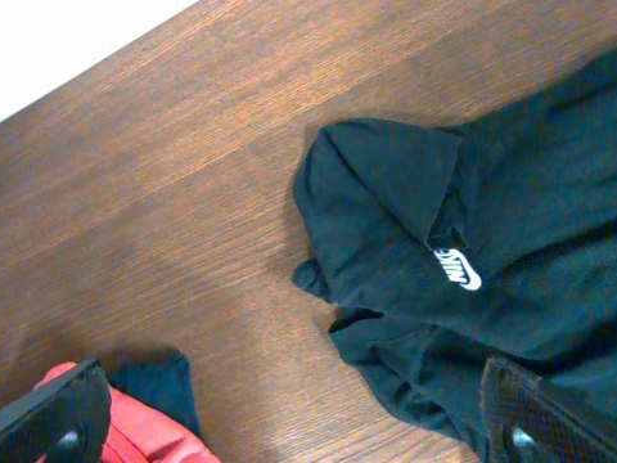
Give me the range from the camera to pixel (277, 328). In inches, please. around 13.0 in
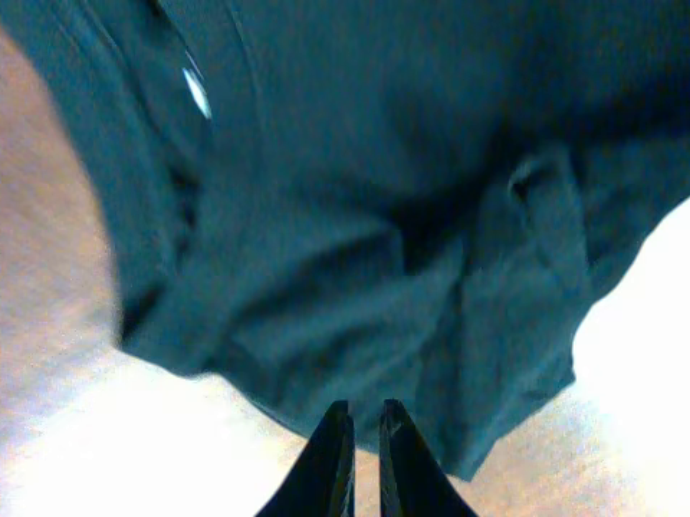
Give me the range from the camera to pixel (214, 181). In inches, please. around 6.4 in
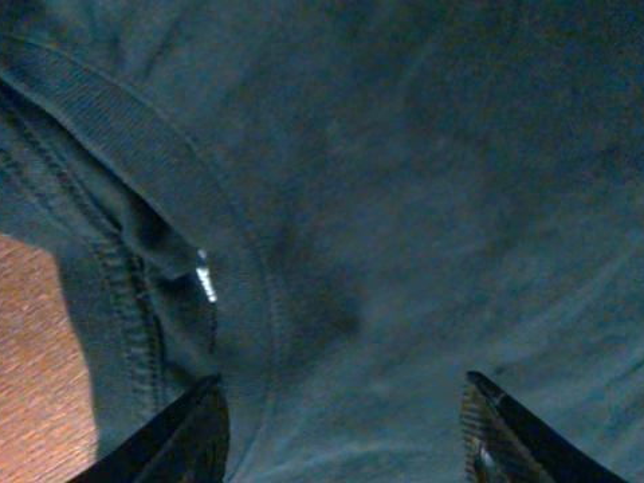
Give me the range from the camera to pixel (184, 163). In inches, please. around 4.8 in
